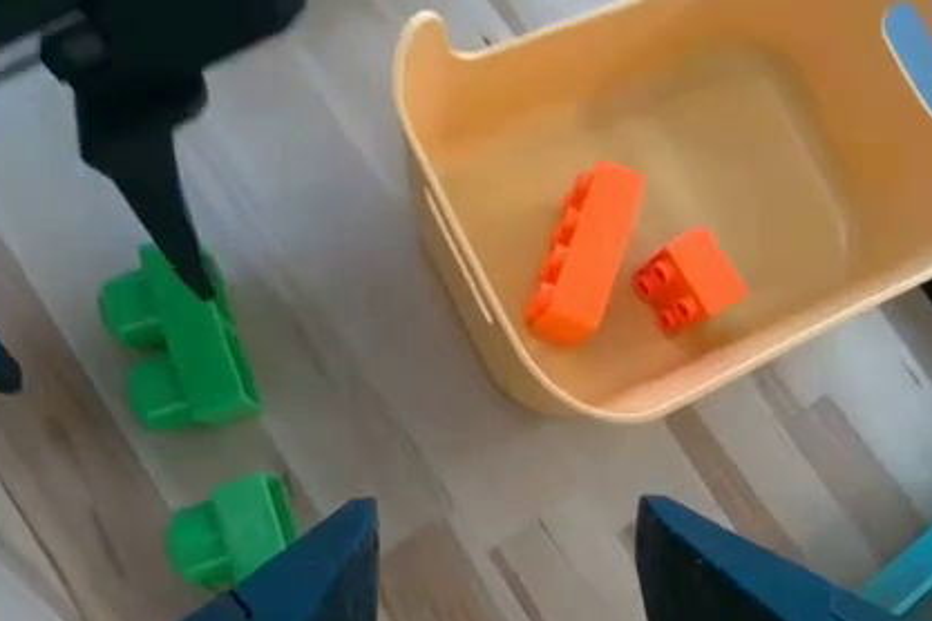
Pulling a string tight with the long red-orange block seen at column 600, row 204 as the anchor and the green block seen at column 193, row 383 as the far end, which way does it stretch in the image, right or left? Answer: left
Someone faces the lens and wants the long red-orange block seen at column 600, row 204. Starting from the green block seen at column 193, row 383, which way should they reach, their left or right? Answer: left
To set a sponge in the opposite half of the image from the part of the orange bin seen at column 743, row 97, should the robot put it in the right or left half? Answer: left
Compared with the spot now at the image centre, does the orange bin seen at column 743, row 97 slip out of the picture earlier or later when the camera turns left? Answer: earlier
